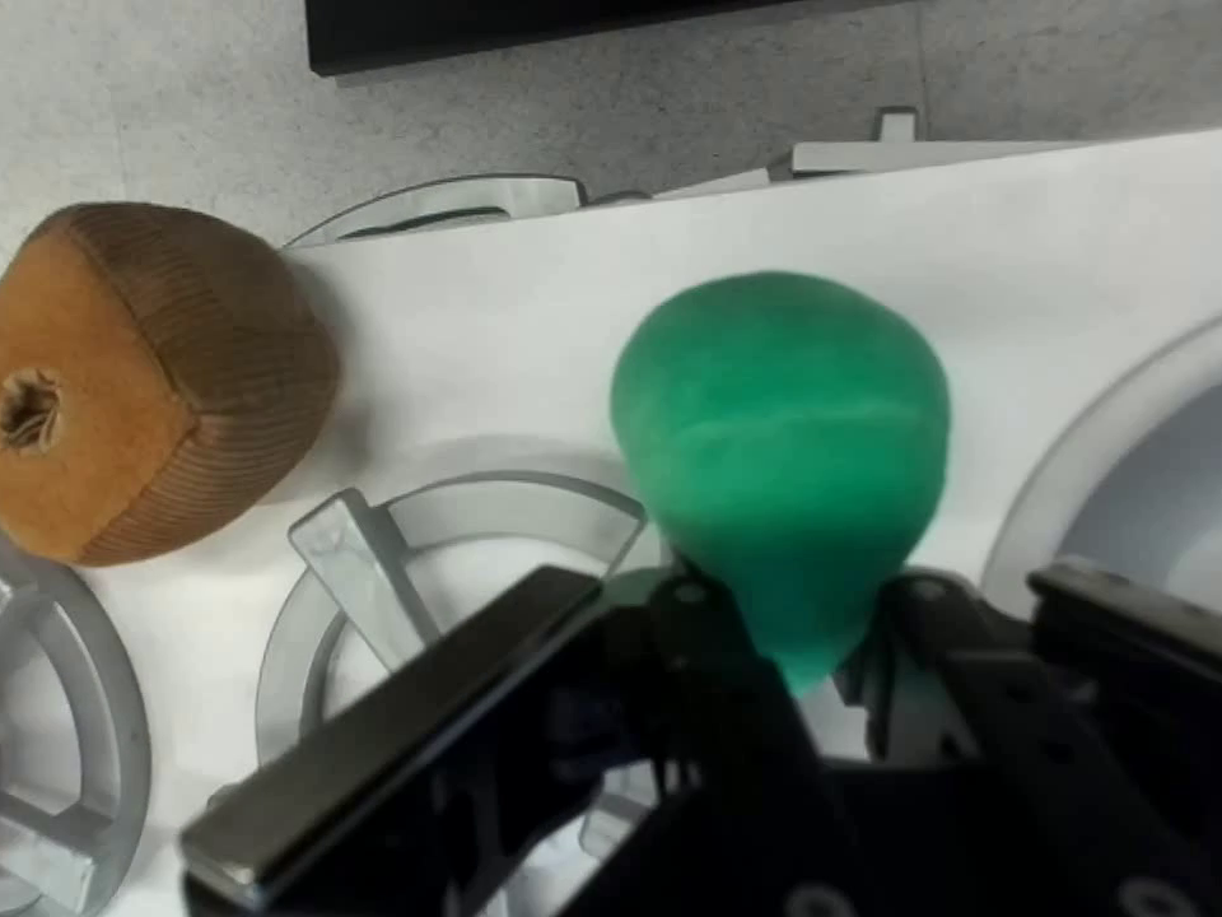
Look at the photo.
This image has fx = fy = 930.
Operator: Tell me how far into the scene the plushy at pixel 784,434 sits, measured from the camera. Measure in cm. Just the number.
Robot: 12.9
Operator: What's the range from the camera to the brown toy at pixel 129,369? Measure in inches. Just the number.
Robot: 7.2
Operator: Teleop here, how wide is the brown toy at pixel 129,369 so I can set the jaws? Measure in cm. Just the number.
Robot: 8.6
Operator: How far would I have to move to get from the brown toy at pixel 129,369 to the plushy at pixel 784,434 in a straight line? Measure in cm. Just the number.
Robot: 13.1
